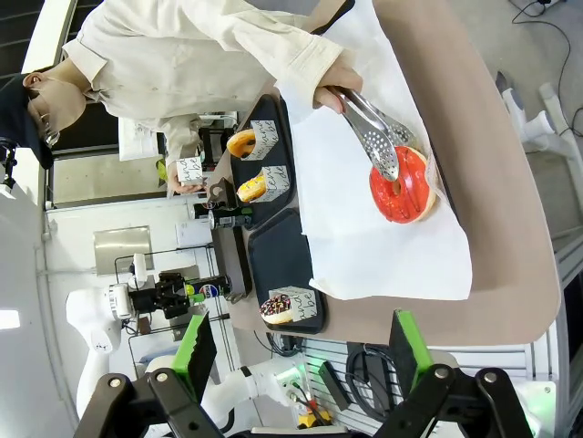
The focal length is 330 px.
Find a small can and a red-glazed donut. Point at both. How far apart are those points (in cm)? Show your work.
Small can: pixel (240, 216), depth ≈ 87.4 cm
Red-glazed donut: pixel (404, 200), depth ≈ 37.2 cm
Gap in the image plane ≈ 27.0 cm
Depth gap = 87.4 − 37.2 = 50.2 cm
Distance = √(gap in the image plane² + depth gap²) = √(27.0² + 50.2²) = 57.0 cm
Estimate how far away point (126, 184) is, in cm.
418.8
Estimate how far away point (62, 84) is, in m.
0.562
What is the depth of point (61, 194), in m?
3.754
